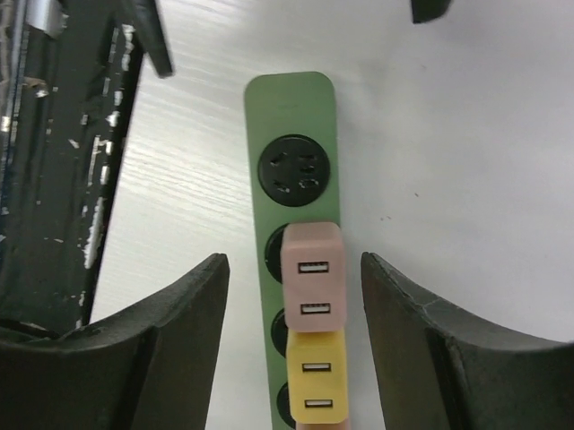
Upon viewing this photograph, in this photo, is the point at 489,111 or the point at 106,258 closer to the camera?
the point at 489,111

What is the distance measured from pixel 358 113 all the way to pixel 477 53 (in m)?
0.071

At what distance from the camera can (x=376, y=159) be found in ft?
0.727

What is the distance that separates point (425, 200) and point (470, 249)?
0.041 m

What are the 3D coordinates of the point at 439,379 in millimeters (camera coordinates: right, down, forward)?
(27, 29, 67)

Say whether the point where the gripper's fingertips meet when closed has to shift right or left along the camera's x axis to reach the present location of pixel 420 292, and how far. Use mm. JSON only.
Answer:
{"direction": "right", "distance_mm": 33}

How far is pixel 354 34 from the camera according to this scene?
0.688 ft

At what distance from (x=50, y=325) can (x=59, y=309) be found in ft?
0.045

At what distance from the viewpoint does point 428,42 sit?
8.17 inches

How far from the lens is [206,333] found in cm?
11.5

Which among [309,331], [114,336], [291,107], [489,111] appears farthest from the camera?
[489,111]

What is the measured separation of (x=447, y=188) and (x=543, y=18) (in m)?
0.101

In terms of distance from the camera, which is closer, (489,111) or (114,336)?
(114,336)

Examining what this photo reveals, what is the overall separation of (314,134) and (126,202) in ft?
0.408

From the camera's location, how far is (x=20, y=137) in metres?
0.234

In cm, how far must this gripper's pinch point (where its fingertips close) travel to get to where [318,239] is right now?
1.6

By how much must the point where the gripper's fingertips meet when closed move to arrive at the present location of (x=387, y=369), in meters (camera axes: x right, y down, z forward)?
(0.025, 0.025, -0.044)

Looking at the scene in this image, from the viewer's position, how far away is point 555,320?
0.232m

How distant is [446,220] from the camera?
0.739 feet

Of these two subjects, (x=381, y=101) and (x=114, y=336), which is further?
(x=381, y=101)

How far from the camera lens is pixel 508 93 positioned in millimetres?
209

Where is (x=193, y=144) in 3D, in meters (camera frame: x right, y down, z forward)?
(-0.055, -0.041, 0.228)

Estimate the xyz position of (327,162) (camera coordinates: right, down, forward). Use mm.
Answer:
(21, -26, 194)

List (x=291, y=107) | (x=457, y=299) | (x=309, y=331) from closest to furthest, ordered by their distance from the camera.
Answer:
1. (x=309, y=331)
2. (x=291, y=107)
3. (x=457, y=299)

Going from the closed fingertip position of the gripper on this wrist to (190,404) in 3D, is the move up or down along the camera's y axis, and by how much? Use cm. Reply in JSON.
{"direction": "down", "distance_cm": 3.1}

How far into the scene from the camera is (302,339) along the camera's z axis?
166 millimetres

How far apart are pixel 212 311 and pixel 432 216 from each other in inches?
6.03
